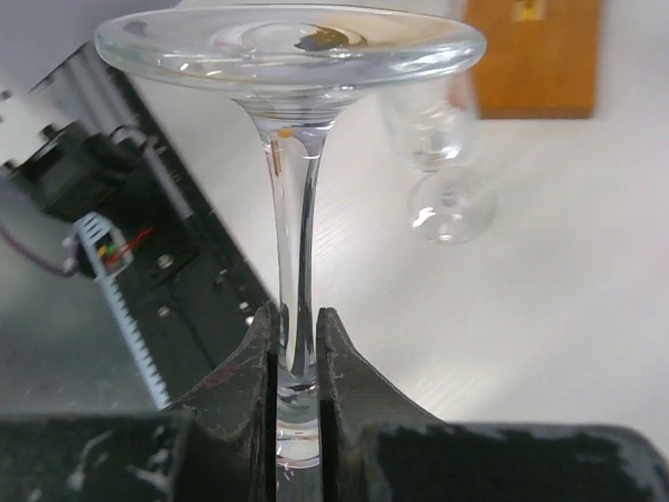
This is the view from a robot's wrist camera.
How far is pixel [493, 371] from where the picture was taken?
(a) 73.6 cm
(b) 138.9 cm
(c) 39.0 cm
(c)
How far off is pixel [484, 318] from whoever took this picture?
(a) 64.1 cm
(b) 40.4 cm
(b)
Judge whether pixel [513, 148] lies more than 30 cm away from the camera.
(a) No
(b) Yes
(b)
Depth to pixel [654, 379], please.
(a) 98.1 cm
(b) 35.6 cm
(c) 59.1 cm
(b)
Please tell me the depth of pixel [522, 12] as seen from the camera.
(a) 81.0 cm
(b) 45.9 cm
(b)
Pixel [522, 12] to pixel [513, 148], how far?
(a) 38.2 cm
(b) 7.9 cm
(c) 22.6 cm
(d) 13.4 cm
(d)
